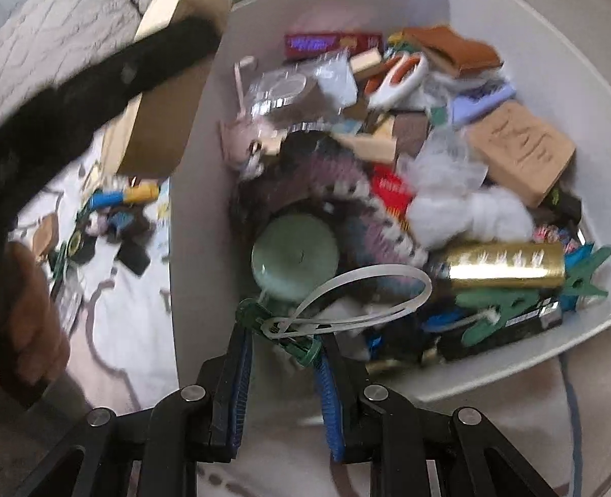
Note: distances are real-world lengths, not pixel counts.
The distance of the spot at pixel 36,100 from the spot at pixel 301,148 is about 122mm.
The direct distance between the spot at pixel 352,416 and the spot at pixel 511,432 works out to 164mm.
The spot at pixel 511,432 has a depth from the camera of 147mm.
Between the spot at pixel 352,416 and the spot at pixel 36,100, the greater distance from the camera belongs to the spot at pixel 352,416.
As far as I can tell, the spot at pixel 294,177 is 155mm from the camera.
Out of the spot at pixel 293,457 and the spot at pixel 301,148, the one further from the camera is the spot at pixel 293,457.
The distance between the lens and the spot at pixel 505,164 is 150mm.
